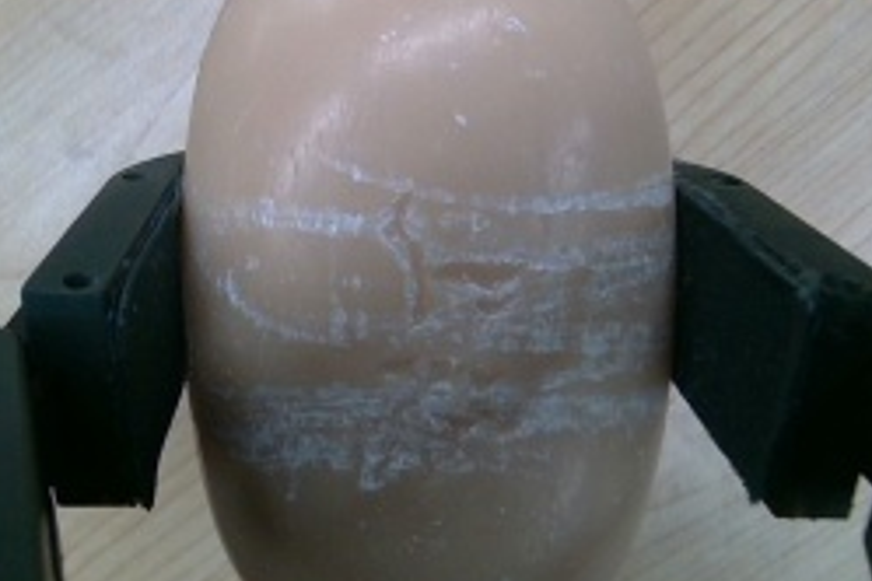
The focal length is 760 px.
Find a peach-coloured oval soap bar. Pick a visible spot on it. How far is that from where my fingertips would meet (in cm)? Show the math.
Where the fingertips would meet: pixel (411, 213), depth ~ 11.2 cm
Peach-coloured oval soap bar: pixel (428, 183), depth ~ 6.7 cm
Ahead = object depth - fingertip depth = 6.7 - 11.2 = -4.5 cm
Right of the fingertips ~ -0.2 cm
Down from the fingertips ~ -0.3 cm
Straight-line distance = sqrt(ahead**2 + right**2 + down**2) = sqrt((-4.5)**2 + (-0.2)**2 + (-0.3)**2) = 4.5 cm
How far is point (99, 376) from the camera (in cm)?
6.6
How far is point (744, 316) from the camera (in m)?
0.071
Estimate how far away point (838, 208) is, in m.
0.154
